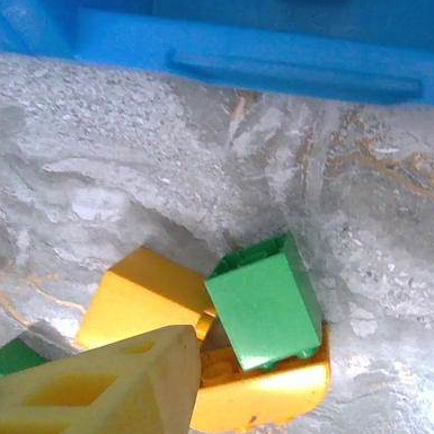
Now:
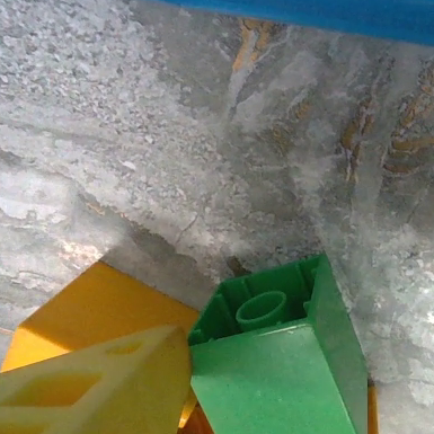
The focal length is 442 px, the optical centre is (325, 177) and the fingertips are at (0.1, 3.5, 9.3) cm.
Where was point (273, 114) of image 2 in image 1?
[255, 145]
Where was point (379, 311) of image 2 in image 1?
[327, 269]
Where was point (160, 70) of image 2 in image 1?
[187, 121]
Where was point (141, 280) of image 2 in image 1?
[169, 258]
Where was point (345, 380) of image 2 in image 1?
[304, 298]
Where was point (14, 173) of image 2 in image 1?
[88, 189]
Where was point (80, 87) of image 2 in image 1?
[137, 133]
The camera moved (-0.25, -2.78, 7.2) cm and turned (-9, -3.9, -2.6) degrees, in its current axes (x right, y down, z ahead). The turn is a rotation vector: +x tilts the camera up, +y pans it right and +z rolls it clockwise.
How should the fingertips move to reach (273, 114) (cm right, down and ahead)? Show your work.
Match in image 1: (255, 145)
Lens distortion: small
With the camera's turn undone = (255, 145) rotated by (9, 3.9, 2.6) degrees = (287, 72)
Parallax in y = 72 - 114 = -42 px
Pixels from centre = 72 - 177 = -105 px
Depth = (focal length * move down - pixels from centre * move ahead) / parallax = (442 * (-2.78) - (-105) * 7.2) / (-42) = (-1228.76 - (-756)) / (-42) = -472.76 / (-42) = 11.3 cm
Right of the camera = (x - centre x) * depth / focal length = (273 - 325) * 11.3 / 442 = -1.3 cm
Down from the camera = (y - centre y) * depth / focal length = (114 - 177) * 11.3 / 442 = -1.6 cm
From the fingertips = (right, down, depth) - fingertips = (-1.3, -1.6, 11.3) - (0.1, 3.5, 9.3) = (-1.4, -5.1, 2.0) cm
Would the fingertips close on that exact spot? no
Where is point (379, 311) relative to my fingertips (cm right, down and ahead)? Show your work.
Match in image 1: (327, 269)
Lens distortion: small
With the camera's turn undone = (327, 269) rotated by (9, 3.9, 2.6) degrees = (354, 199)
Parallax in y = 199 - 311 = -112 px
Pixels from centre = 199 - 177 = 22 px
Depth = (focal length * move down - pixels from centre * move ahead) / parallax = (442 * (-2.78) - 22 * 7.2) / (-112) = (-1228.76 - 158.4) / (-112) = -1387.16 / (-112) = 12.4 cm
Right of the camera = (x - centre x) * depth / focal length = (379 - 325) * 12.4 / 442 = 1.5 cm
Down from the camera = (y - centre y) * depth / focal length = (311 - 177) * 12.4 / 442 = 3.8 cm
From the fingertips = (right, down, depth) - fingertips = (1.5, 3.8, 12.4) - (0.1, 3.5, 9.3) = (1.4, 0.3, 3.1) cm
Would the fingertips close on that exact spot? no
